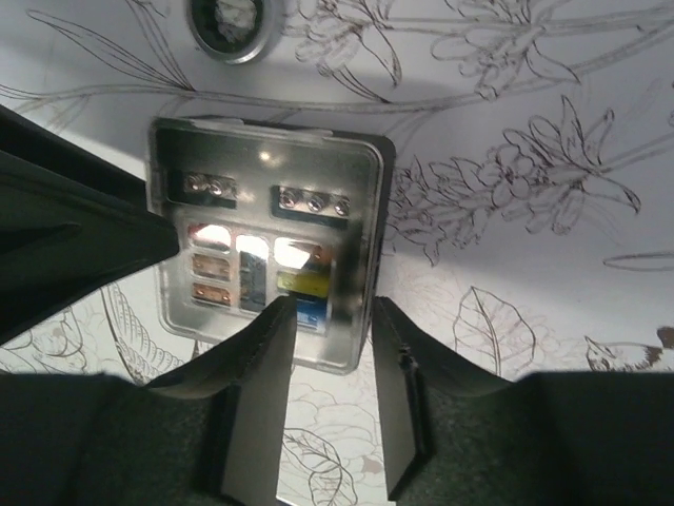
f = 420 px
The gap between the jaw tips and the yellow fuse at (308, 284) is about 0.010 metres.
